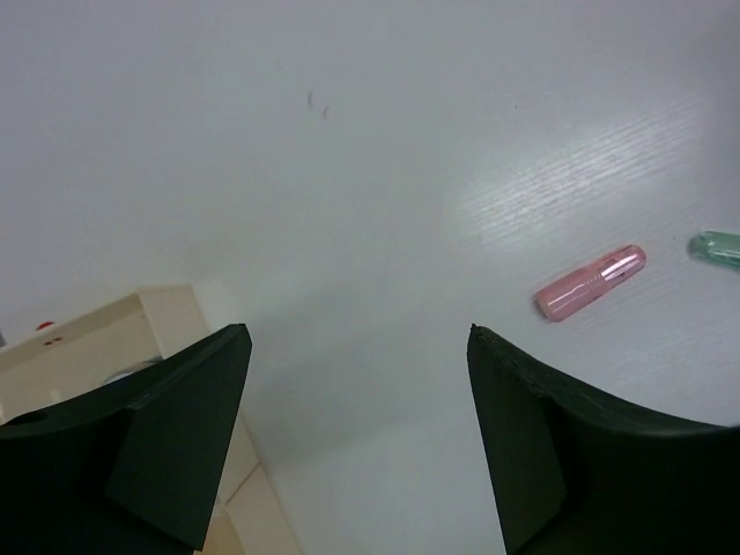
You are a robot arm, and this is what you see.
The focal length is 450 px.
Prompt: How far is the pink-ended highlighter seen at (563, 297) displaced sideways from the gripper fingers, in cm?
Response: Approximately 15.0 cm to the right.

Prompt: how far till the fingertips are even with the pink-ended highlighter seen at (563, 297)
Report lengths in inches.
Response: Roughly 4.9 in ahead of the tips.

